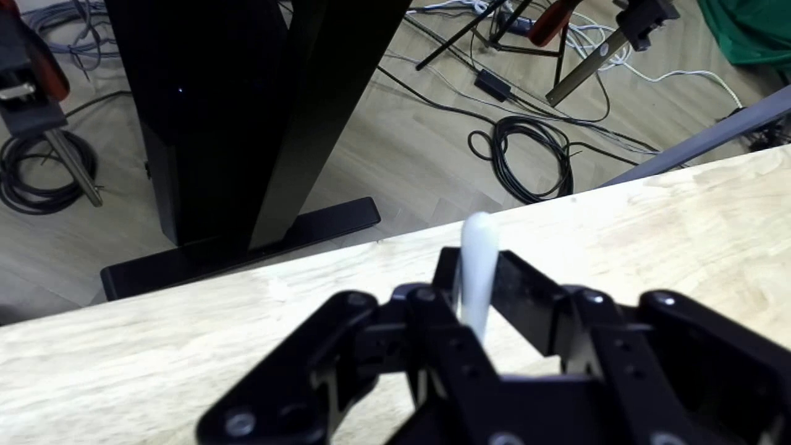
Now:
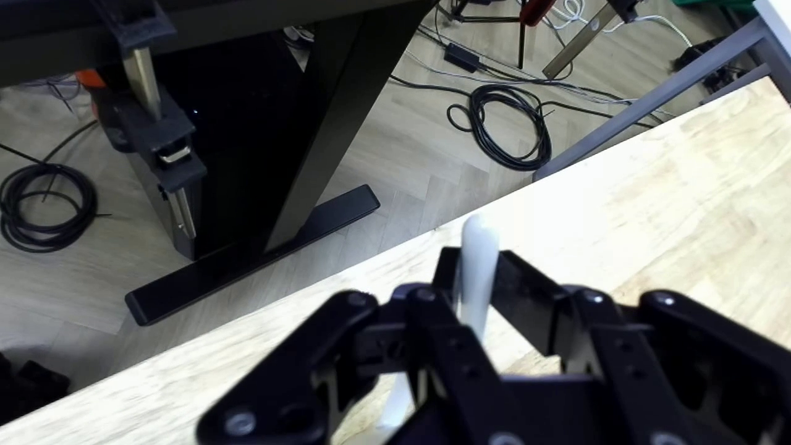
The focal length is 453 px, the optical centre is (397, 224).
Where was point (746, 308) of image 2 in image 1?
hidden
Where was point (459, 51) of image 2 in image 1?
[491, 79]
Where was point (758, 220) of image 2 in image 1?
[771, 294]
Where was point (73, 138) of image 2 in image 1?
[86, 108]
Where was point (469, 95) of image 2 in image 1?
[495, 124]
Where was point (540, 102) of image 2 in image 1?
[568, 142]
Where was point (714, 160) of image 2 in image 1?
[728, 219]
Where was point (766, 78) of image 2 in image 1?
out of view
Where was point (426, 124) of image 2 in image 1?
[444, 146]
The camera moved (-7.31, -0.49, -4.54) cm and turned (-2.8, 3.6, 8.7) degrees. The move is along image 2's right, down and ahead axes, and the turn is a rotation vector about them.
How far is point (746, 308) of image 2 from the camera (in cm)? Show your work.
Same point in image 1: hidden, so can't triangulate
Depth by eye ≈ 55.5 cm
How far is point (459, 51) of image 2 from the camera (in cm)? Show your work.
Same point in image 1: (491, 79)
Lens distortion: small
Corrected for the turn = (491, 79) rotated by (2.8, -3.6, -8.7) degrees = (438, 45)
Disparity in x = 438 - 459 = -21 px
Pixels from centre = 438 - 397 = 41 px
Depth = (focal length · move right - pixels from centre · move ahead) / disparity = (453 · (-7.31) - 41 · (-4.54)) / (-21) = (-3311.43 - (-186.14)) / (-21) = -3125.29 / (-21) = 148.8 cm
